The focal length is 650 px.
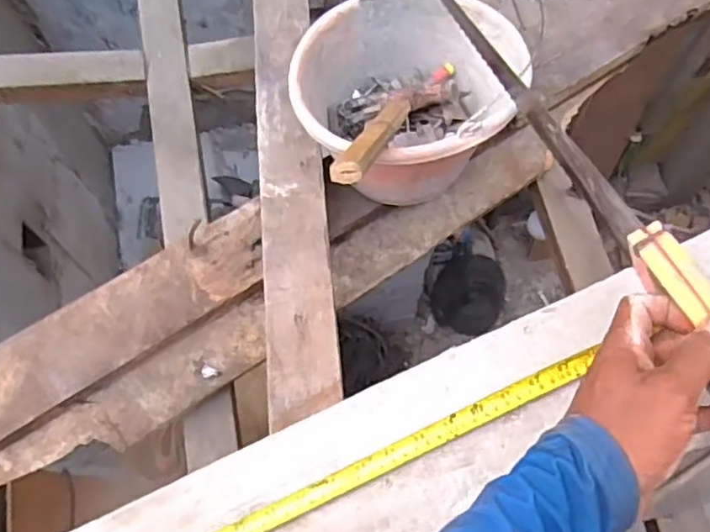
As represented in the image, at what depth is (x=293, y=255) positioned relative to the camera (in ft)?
2.174

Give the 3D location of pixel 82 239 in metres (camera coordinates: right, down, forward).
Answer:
(-0.858, -0.085, 2.085)

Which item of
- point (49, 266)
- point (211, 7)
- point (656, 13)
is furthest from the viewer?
point (211, 7)

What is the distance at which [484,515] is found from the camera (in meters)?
0.314

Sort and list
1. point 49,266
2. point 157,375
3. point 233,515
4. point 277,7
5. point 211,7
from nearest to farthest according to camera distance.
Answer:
point 233,515 < point 157,375 < point 277,7 < point 49,266 < point 211,7

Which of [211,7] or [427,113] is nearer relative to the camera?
[427,113]

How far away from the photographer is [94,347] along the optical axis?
0.710 m

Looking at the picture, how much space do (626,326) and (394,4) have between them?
49.4 centimetres

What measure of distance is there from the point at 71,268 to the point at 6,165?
1.392 feet

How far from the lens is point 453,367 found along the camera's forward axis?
53.7 centimetres

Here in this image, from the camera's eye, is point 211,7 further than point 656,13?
Yes

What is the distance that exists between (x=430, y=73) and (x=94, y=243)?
1.758 m

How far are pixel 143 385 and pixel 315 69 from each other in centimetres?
39.7

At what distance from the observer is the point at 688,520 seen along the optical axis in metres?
0.707

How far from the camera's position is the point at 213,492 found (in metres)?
0.523

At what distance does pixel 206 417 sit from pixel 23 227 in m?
1.053

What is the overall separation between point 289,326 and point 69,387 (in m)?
0.258

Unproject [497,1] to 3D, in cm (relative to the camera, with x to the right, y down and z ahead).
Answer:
(21.9, -40.8, 99.3)

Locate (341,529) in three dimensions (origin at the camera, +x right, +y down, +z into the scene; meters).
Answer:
(-0.010, 0.198, 0.494)

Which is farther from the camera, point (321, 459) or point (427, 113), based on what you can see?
point (427, 113)

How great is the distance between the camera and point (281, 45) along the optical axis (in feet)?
2.582

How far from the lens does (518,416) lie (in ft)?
1.669

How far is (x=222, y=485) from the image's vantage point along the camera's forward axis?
20.74 inches
